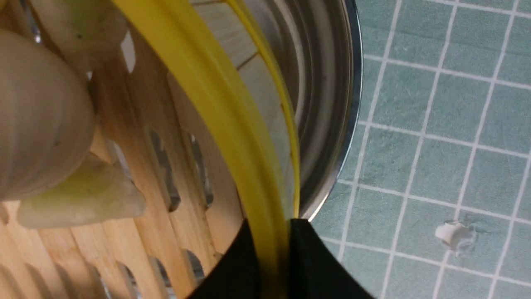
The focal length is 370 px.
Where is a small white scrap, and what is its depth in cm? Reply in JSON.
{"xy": [458, 236], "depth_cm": 28.4}
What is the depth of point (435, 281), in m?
0.291
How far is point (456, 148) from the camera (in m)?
0.277
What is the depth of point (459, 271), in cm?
28.8
